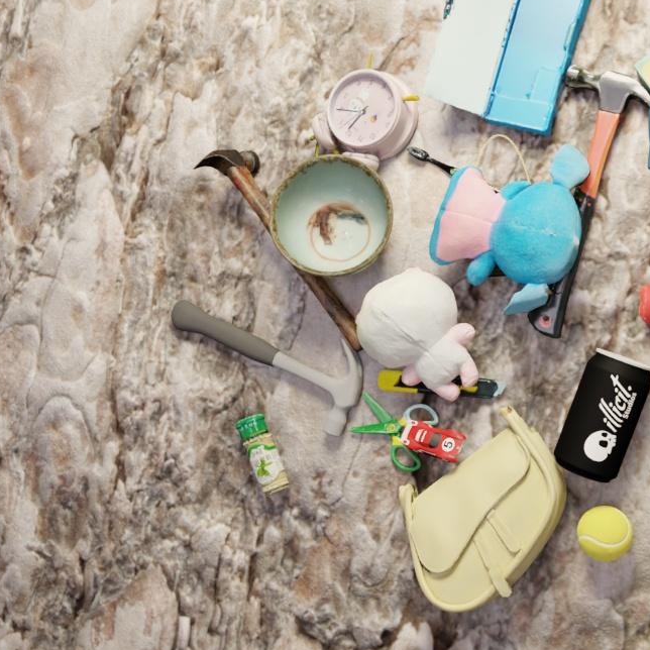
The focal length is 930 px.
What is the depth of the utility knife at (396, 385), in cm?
120.3
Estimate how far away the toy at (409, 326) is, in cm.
117.4
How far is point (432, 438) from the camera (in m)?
1.159
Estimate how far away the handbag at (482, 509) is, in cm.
114.7
